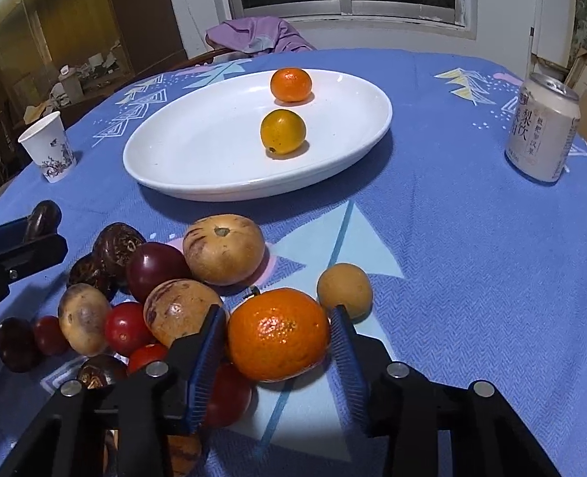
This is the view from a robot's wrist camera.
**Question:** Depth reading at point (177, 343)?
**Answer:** Point (177, 343) lies at roughly 8.9 centimeters from the camera.

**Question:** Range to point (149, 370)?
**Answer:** The distance from the camera to point (149, 370) is 7.2 centimeters.

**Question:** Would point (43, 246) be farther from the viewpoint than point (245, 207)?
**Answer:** no

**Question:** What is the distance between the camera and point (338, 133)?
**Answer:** The camera is separated from point (338, 133) by 26.5 centimeters.

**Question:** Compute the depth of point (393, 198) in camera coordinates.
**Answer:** Looking through the camera, point (393, 198) is about 21.1 centimeters away.

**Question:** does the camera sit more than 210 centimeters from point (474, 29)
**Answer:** no

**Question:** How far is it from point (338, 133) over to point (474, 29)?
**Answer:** distance from point (338, 133) to point (474, 29) is roughly 127.0 centimeters

